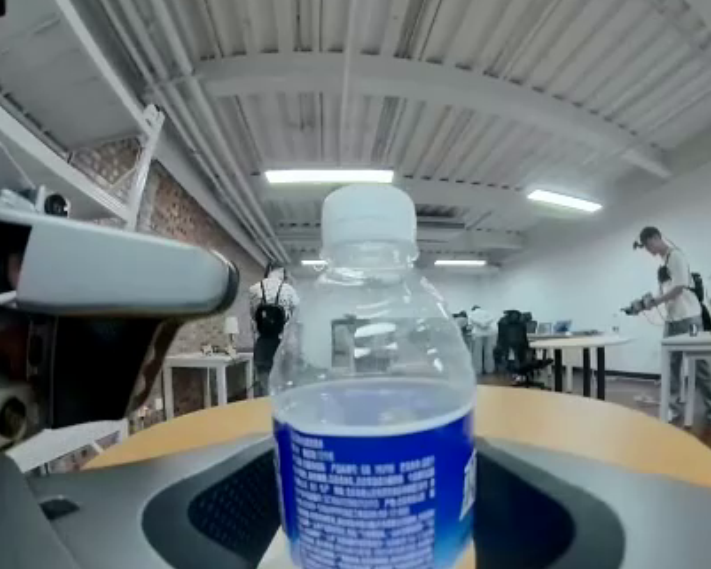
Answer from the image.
Depth reading at the spot at pixel <240, 126>? I need it in centimetres. Approx. 225 centimeters
Is it the spot at pixel <548, 174> or the spot at pixel <266, 172> that's closer to the camera? The spot at pixel <266, 172>
Give the depth of the spot at pixel <211, 335> relative to the camera. I need it in centimetres. Approx. 266 centimeters
